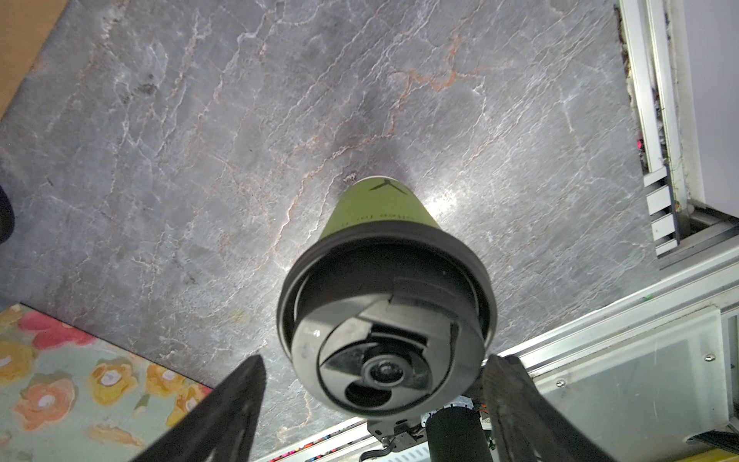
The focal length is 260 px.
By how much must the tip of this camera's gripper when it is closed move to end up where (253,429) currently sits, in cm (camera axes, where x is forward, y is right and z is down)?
(0.1, -4.3, 2.1)

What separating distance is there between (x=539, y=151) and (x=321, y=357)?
0.192m

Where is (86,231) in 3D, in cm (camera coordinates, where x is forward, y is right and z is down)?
(20.8, -23.1, 0.7)

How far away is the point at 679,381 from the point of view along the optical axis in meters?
0.297

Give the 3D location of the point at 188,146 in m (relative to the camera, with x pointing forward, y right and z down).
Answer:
(0.181, -0.130, -0.050)

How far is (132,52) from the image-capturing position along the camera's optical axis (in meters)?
0.158

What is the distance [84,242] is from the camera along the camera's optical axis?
8.33 inches

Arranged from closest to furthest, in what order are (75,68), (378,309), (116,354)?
(378,309) → (75,68) → (116,354)

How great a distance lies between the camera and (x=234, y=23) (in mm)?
152

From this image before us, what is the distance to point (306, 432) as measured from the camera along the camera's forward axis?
1.087 ft

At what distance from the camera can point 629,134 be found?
0.603ft

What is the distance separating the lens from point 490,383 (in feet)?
0.287

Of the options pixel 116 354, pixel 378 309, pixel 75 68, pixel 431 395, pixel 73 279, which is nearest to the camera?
pixel 378 309

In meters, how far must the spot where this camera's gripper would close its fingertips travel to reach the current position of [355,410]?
0.028

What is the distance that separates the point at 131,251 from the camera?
21.6 centimetres

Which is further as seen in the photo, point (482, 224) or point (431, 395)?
point (482, 224)

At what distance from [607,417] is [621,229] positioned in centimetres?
26.2

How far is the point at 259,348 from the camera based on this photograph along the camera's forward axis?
0.265 m

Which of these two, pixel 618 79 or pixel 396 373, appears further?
pixel 618 79

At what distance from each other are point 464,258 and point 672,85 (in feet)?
0.777

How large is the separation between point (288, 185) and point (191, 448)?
152mm

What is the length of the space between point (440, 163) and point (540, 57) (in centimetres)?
8.4

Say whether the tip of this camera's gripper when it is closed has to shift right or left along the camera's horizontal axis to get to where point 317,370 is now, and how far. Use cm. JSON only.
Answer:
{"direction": "left", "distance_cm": 2.0}

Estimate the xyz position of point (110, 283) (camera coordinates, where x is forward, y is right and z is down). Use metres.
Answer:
(0.229, -0.234, 0.051)

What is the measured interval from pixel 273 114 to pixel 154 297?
199 mm

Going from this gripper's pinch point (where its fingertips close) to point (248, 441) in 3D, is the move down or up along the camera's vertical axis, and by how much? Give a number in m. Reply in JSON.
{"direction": "down", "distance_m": 0.023}

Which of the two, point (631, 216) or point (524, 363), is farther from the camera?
point (524, 363)
